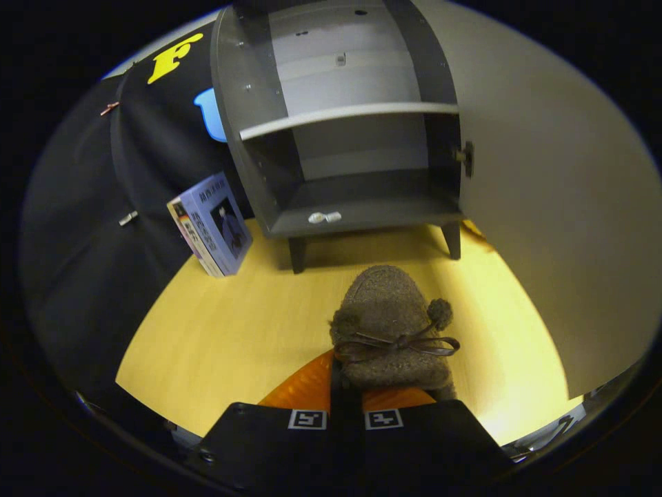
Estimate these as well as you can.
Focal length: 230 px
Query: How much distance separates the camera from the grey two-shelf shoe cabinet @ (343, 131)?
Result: 0.513 metres
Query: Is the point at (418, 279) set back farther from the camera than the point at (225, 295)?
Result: nope
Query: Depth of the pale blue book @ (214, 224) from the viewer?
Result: 0.471 metres
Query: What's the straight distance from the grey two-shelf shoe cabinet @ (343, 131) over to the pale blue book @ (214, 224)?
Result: 0.411 metres
